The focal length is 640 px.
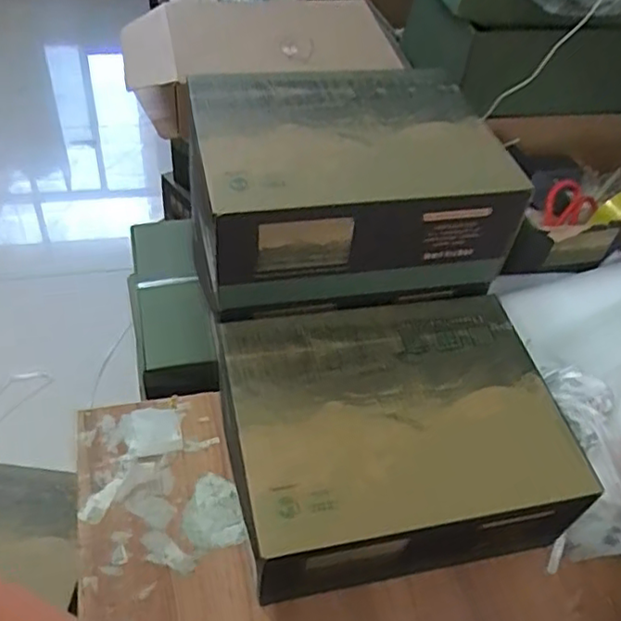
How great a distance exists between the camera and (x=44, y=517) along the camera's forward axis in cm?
116.8

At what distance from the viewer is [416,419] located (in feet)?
2.043

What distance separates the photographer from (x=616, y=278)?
893 millimetres

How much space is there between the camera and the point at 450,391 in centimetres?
65.8

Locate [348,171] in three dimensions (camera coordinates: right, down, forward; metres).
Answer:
(0.039, -0.143, 0.654)

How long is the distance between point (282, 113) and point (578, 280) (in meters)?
0.475

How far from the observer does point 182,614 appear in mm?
606

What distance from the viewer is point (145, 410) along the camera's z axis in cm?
75.7

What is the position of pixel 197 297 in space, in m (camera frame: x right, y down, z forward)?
(-0.186, -0.021, 1.056)

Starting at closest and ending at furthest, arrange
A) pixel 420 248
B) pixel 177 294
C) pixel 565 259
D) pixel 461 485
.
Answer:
pixel 461 485, pixel 420 248, pixel 565 259, pixel 177 294

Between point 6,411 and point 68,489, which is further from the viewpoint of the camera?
point 6,411

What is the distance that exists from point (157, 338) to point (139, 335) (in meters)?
0.034

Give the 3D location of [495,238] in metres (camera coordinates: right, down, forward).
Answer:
(0.200, -0.078, 0.689)

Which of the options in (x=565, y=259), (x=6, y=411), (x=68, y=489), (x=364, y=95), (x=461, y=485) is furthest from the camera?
(x=6, y=411)

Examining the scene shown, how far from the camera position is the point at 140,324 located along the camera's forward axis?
108.5 centimetres

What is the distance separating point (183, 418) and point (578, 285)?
1.833 feet

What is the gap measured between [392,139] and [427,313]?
0.197 meters

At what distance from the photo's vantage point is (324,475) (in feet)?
1.879

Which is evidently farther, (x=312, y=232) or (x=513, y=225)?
(x=513, y=225)

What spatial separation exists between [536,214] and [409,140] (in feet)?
1.081

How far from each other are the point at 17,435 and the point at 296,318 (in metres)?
1.394

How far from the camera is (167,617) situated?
60.3cm

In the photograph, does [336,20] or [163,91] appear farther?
[336,20]
